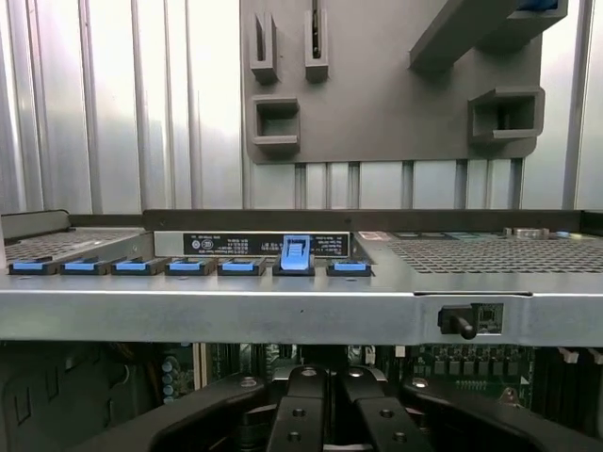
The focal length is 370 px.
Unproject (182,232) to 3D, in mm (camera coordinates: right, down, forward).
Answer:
(-88, 1, 276)

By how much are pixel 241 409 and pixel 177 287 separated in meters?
0.046

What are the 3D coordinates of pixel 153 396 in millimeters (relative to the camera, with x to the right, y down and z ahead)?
(-111, 125, 276)

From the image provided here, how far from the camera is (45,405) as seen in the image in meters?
0.173

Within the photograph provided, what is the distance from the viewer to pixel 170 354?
0.278 metres

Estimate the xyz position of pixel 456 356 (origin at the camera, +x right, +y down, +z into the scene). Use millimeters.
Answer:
(114, 92, 268)

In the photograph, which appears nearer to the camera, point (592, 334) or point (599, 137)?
point (592, 334)

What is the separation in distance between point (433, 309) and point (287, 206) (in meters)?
0.181

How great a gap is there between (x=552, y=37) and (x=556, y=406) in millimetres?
267

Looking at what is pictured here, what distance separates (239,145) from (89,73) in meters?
0.128

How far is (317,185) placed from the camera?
28.1 cm

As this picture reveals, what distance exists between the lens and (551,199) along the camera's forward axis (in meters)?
0.272

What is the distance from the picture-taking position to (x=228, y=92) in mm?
278

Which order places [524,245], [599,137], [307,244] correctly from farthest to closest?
[599,137]
[524,245]
[307,244]

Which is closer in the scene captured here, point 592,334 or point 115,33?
point 592,334

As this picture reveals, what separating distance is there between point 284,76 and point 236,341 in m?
0.212

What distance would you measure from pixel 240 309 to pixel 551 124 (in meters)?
0.272

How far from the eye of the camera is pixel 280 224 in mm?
273

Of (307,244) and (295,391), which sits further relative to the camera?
(307,244)

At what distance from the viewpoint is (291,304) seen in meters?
0.116

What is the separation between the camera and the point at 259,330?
11.7 centimetres

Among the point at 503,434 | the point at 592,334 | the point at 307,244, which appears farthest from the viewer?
the point at 307,244

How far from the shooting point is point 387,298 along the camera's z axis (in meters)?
0.114
